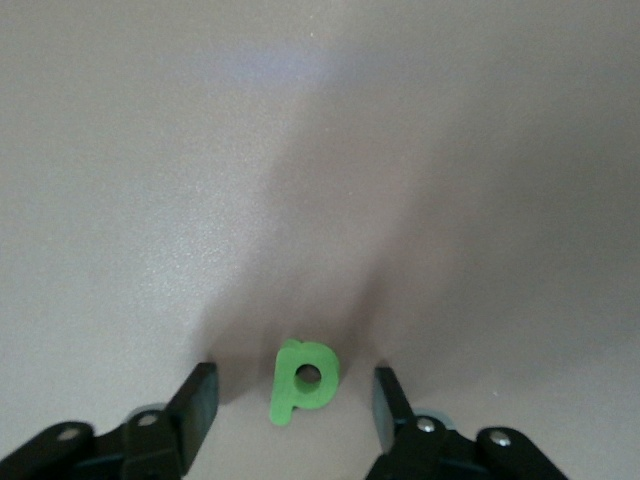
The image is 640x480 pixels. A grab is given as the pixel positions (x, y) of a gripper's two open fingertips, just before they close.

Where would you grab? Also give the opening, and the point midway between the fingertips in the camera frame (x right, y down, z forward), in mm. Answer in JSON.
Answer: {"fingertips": [[248, 370], [365, 391]], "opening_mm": 47, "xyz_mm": [-6, 55, 152]}

